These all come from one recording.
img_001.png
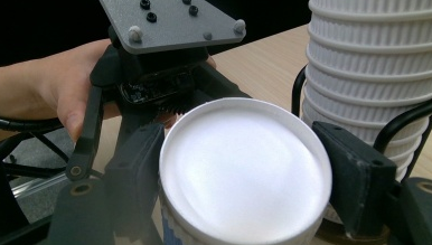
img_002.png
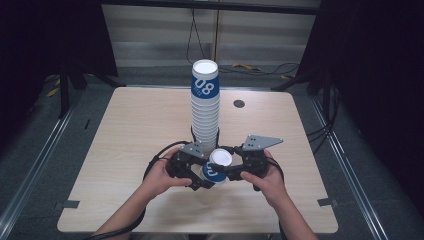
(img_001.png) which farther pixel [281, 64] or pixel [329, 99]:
pixel [281, 64]
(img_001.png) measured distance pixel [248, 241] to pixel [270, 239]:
0.6 centimetres
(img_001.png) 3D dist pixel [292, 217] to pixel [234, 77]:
41.3 centimetres
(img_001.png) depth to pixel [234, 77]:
46.4 centimetres
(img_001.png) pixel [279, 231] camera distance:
6.3 centimetres
